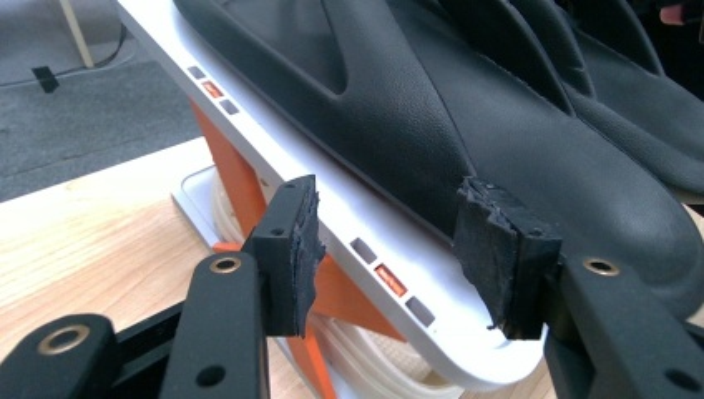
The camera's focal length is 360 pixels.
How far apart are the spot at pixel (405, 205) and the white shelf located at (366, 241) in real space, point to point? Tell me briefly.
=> ~1.9 cm
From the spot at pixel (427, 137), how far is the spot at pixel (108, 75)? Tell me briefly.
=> Around 153.6 cm, point to point.
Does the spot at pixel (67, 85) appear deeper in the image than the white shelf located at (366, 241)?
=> yes
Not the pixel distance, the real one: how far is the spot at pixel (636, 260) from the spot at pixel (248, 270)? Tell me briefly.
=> ~12.1 cm
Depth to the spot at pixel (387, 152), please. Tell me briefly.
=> 12.6 cm, roughly.
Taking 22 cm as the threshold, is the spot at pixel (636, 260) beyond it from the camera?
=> no
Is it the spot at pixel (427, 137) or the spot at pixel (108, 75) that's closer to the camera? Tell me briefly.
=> The spot at pixel (427, 137) is closer.
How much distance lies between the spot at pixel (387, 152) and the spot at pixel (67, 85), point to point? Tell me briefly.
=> Around 151.6 cm, point to point.
